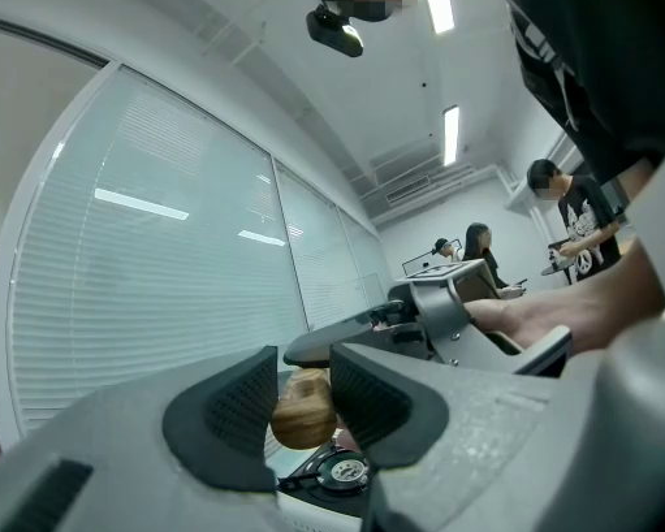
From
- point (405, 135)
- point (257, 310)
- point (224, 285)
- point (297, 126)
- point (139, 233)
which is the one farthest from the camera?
point (405, 135)

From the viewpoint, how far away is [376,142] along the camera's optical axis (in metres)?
2.07

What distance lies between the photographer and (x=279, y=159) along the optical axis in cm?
114.2

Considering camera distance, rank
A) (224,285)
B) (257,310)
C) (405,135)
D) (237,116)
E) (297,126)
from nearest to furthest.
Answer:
(224,285) → (257,310) → (237,116) → (297,126) → (405,135)

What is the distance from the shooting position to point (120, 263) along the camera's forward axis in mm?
328

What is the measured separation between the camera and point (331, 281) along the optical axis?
126.6 centimetres

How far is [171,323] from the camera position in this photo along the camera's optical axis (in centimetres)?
41.8

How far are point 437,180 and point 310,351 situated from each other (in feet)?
10.27

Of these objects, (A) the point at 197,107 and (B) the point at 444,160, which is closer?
(A) the point at 197,107

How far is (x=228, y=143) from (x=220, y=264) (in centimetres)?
64.0

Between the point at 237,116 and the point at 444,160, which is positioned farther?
the point at 444,160

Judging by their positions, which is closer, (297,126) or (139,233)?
(139,233)

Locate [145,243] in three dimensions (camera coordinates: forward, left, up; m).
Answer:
(0.396, 0.512, 0.055)

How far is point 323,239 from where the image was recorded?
1.36m

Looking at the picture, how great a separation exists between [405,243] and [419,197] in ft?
2.33

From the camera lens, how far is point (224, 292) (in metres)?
0.60

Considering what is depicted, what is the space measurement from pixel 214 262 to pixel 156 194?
0.965ft

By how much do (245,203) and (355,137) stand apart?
174.9 centimetres

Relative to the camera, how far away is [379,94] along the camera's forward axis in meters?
1.49

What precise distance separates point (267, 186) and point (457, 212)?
9.169 ft

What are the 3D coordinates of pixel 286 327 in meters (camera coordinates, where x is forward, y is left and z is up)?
(0.807, 0.189, -0.264)

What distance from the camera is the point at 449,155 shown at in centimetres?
202.6

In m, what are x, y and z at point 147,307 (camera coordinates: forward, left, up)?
(0.372, 0.468, -0.117)
